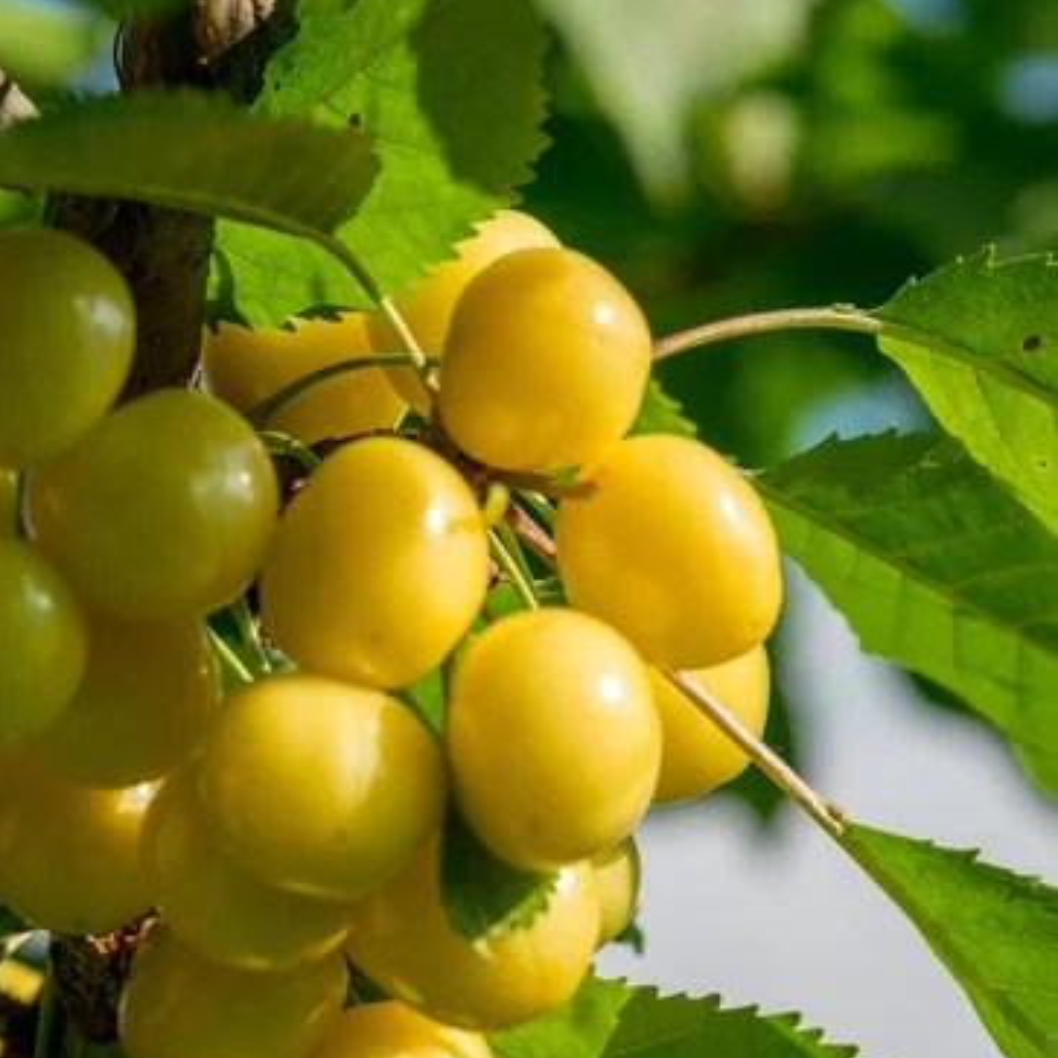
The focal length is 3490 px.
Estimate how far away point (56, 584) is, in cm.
28.9
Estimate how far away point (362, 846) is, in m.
0.29
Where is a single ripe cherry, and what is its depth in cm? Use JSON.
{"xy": [552, 738], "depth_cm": 28.5}
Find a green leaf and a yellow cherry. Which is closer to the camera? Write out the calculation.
Green leaf: pixel (415, 100), depth: about 33.4 cm
Yellow cherry: pixel (377, 566), depth: about 29.1 cm
Comparison: 29.1 < 33.4
Closer to the camera: yellow cherry
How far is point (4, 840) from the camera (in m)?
0.32
